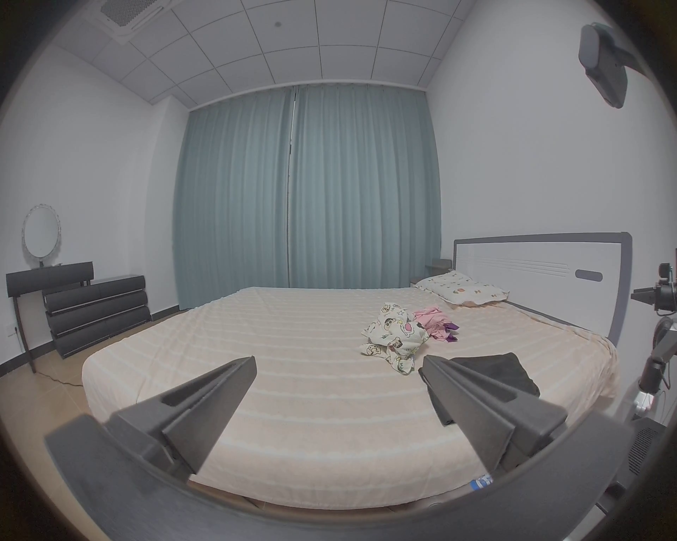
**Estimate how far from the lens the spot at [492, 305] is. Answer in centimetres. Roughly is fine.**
92 cm or so.

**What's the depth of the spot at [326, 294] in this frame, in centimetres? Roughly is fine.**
I'd estimate 140 cm.

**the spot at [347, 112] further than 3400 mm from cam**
No.

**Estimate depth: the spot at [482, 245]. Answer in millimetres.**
Depth: 1172 mm.

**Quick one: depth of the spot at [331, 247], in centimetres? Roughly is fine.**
187 cm from the camera.

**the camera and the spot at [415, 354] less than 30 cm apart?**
No.

